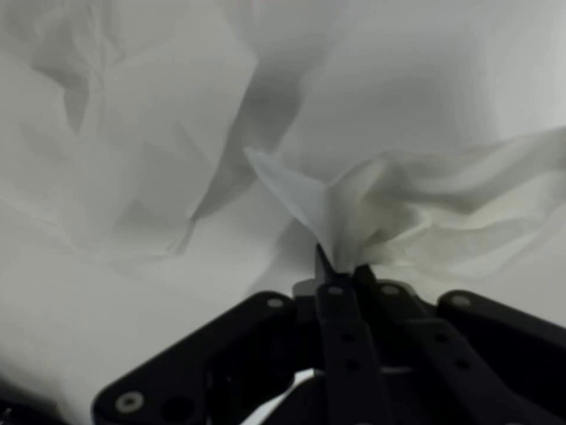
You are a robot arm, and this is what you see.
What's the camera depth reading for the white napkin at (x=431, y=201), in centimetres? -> 15.2 centimetres
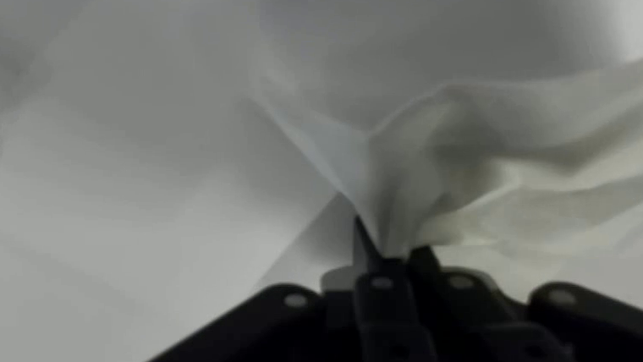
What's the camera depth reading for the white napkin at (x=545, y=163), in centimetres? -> 15.4 centimetres
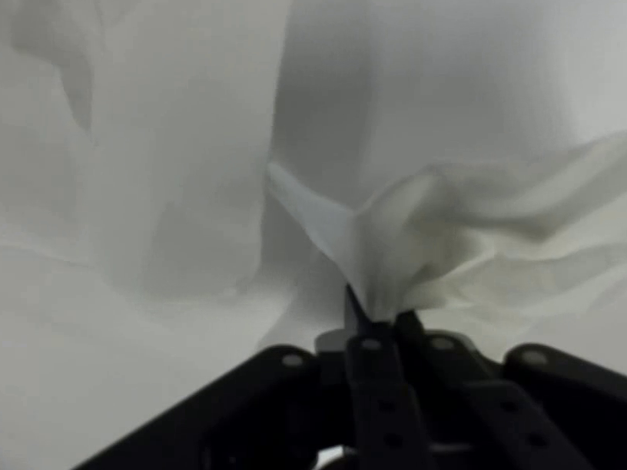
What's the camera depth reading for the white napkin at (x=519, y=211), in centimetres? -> 15.1 centimetres
